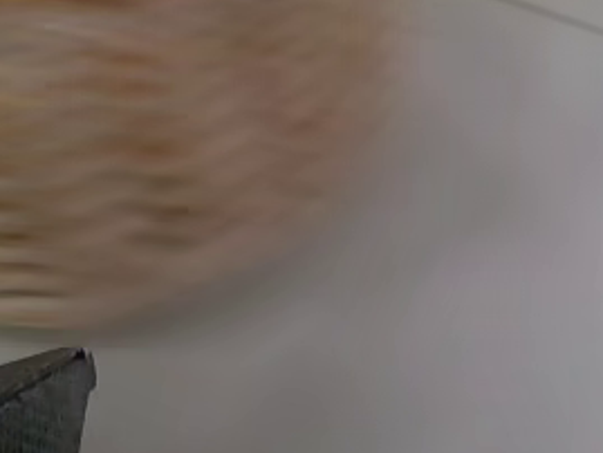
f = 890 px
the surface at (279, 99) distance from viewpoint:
18.5 centimetres
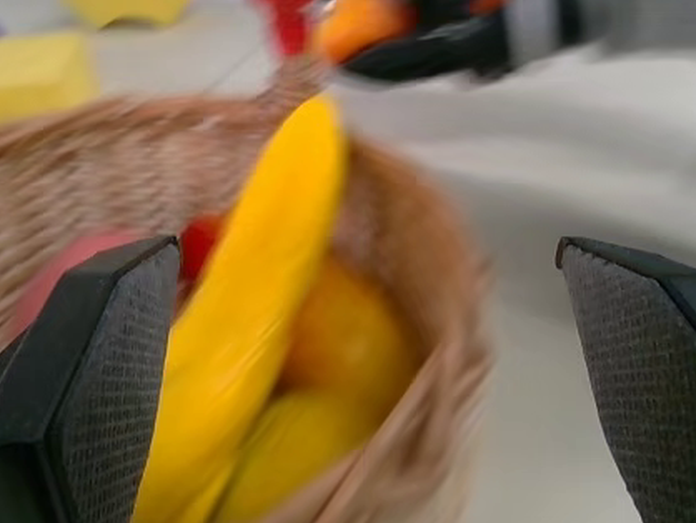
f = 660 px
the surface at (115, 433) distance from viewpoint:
7.5 centimetres
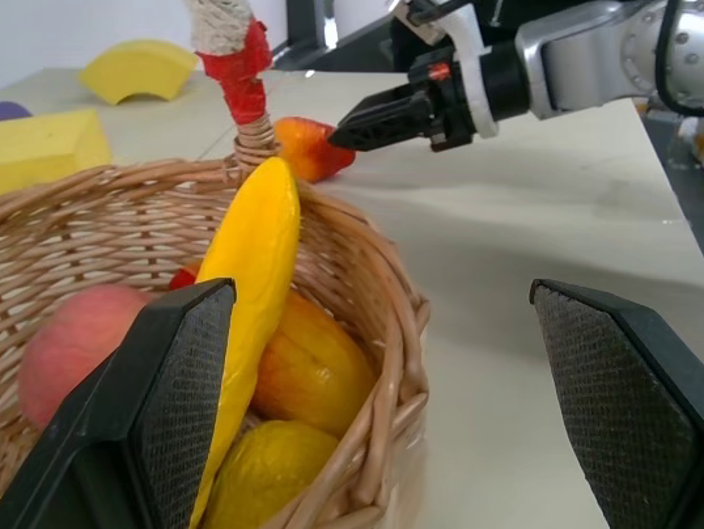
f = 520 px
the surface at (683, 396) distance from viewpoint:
6.4 centimetres
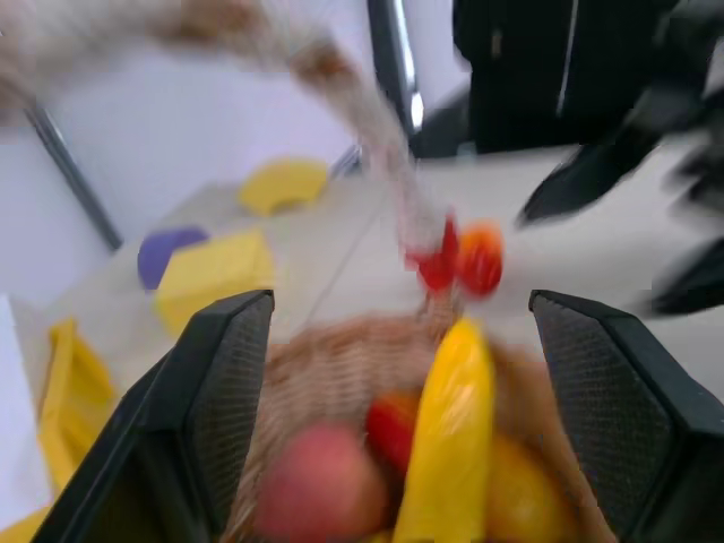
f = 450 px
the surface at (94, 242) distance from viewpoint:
86.3 centimetres
